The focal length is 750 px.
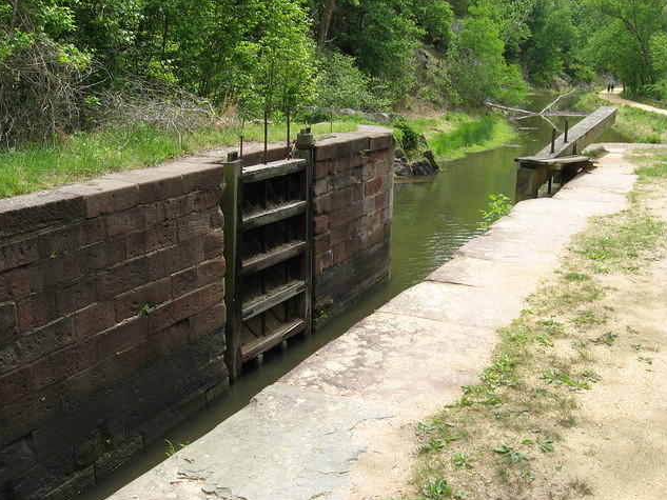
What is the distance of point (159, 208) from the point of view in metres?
6.91

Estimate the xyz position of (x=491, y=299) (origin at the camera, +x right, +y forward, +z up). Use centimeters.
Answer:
(135, 644, -42)

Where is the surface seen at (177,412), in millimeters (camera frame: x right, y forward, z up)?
(-1549, 7494, -1611)

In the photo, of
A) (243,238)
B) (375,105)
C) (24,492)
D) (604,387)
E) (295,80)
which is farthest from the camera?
(375,105)

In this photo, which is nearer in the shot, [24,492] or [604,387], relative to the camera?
[604,387]

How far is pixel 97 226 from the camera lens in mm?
6218

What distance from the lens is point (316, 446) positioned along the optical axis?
4050mm

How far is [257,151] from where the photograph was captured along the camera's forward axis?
29.4 feet

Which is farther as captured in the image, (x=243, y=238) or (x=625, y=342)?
(x=243, y=238)

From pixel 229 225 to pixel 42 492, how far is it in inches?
128

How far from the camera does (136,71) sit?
1199cm

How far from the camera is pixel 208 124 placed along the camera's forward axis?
10.1 metres

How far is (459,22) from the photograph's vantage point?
4974 centimetres

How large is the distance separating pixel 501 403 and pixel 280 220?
4.97 metres

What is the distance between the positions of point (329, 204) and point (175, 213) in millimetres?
3256

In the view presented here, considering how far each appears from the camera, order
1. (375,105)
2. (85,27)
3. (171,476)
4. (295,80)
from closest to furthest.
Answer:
(171,476) → (85,27) → (295,80) → (375,105)

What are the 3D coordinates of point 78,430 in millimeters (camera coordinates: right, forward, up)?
(-2122, 6279, -1499)

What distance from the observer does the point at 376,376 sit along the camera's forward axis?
191 inches

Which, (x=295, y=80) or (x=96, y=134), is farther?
(x=295, y=80)

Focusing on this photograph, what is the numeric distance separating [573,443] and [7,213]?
408cm

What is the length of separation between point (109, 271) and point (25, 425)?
1.40 m

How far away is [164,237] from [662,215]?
6.77 meters

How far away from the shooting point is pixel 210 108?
1106 centimetres
